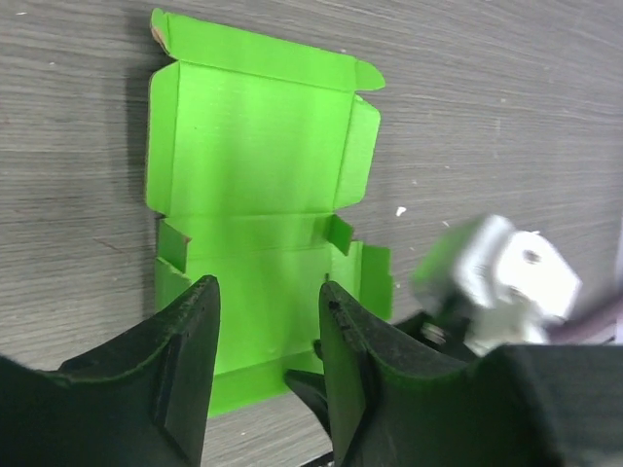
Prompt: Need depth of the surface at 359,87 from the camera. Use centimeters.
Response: I'd say 27.3 cm.

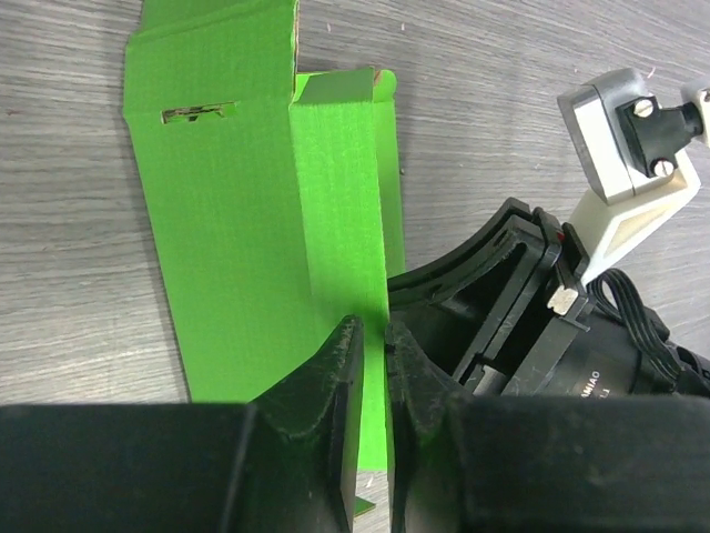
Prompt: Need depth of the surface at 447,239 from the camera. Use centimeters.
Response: I'd say 28.5 cm.

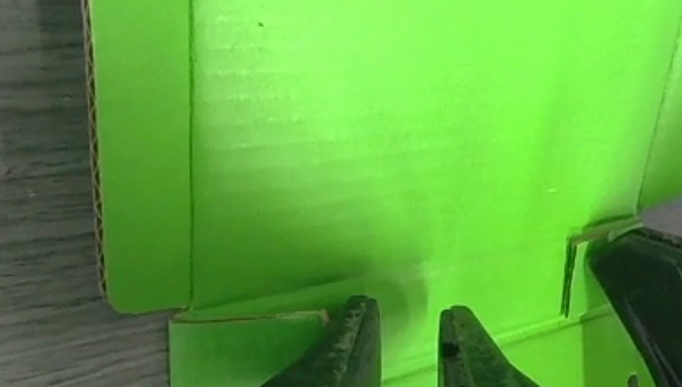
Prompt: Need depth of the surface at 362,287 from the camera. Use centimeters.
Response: I'd say 15.4 cm.

